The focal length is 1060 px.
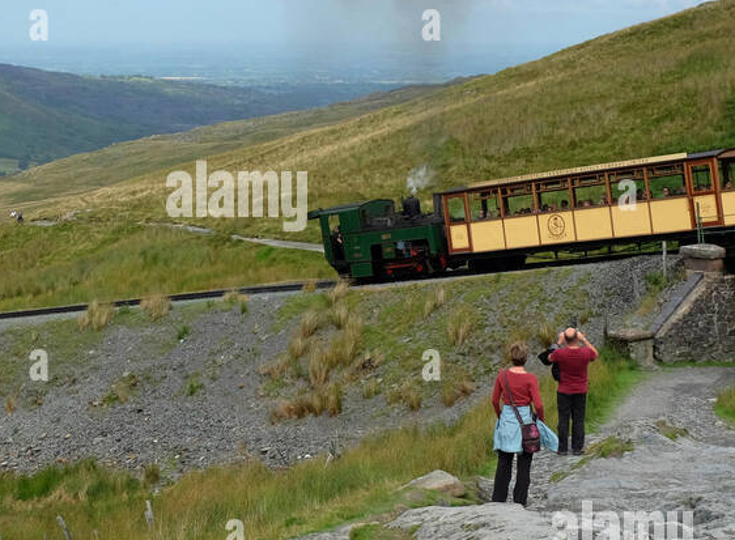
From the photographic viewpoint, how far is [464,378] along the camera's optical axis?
30.5 meters

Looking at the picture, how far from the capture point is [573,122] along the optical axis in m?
62.9

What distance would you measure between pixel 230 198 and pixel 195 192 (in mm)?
3910

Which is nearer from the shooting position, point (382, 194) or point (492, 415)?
point (492, 415)

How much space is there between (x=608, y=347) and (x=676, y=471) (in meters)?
12.6

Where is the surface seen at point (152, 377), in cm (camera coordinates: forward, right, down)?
(3397, -702, 350)

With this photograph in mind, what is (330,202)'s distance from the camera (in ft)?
200

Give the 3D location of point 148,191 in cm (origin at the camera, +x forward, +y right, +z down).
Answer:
(7677, -1618, -578)

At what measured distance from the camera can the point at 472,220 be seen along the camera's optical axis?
36285 millimetres

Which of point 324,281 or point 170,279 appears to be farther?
point 170,279

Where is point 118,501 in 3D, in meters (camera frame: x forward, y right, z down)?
(25.28, -6.06, 5.63)

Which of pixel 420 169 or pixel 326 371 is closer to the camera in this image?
pixel 326 371

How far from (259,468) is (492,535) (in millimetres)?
14493

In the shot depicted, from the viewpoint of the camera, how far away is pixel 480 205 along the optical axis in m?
36.3

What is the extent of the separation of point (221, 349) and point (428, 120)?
4319 cm

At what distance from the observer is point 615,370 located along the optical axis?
88.7 ft

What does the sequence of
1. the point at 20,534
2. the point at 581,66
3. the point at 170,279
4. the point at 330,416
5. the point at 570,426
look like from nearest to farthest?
the point at 570,426 < the point at 20,534 < the point at 330,416 < the point at 170,279 < the point at 581,66

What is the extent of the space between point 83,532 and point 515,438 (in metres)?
11.7

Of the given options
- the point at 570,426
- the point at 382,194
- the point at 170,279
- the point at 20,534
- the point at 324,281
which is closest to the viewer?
the point at 570,426

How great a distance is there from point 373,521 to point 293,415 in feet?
54.2

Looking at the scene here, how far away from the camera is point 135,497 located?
83.3 feet

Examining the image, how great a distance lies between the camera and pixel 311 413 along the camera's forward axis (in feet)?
100

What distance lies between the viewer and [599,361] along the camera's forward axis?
90.1 feet
